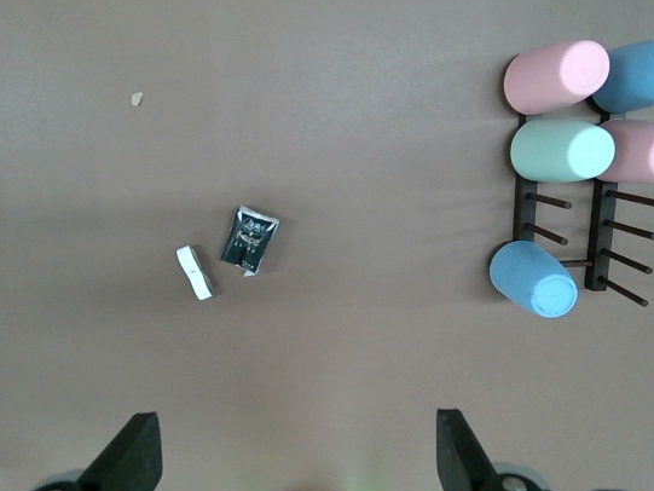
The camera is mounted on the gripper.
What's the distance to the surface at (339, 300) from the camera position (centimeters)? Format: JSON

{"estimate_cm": 64.6}

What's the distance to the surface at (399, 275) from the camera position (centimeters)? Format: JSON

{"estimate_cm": 63.8}

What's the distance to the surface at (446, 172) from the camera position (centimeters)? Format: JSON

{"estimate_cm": 60.5}

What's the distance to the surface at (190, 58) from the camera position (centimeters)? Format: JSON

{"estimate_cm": 56.7}

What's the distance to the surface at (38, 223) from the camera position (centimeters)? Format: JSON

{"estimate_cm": 61.0}

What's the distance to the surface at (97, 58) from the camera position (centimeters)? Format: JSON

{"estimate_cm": 56.4}

